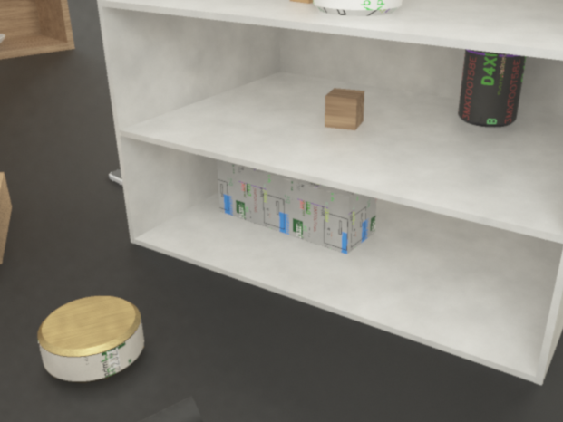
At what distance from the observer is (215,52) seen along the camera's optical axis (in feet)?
2.566

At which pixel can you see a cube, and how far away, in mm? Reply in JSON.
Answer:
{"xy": [344, 109], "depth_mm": 666}

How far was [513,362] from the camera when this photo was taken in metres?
0.525

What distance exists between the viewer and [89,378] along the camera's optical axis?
52.1 cm

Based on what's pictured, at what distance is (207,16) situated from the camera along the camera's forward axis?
1.825 feet

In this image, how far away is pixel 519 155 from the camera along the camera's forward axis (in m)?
0.600

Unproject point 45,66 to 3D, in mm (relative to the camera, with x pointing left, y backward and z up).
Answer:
(581, -1560, 357)

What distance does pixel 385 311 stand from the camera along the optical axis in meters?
0.598

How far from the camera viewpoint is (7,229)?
776mm

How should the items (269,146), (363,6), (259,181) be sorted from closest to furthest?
(363,6) < (269,146) < (259,181)

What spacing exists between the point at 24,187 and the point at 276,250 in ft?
1.348

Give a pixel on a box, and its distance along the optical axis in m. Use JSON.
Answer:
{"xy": [296, 206], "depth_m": 0.716}

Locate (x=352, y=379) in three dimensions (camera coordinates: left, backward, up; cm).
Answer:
(-6.0, -52.1, -14.3)

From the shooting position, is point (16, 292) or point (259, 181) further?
point (259, 181)

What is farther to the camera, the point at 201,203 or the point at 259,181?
the point at 201,203

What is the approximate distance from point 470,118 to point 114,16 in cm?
39.6

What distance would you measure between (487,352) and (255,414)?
21.2cm

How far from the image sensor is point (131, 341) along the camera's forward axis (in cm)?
53.4

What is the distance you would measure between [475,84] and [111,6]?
15.26 inches
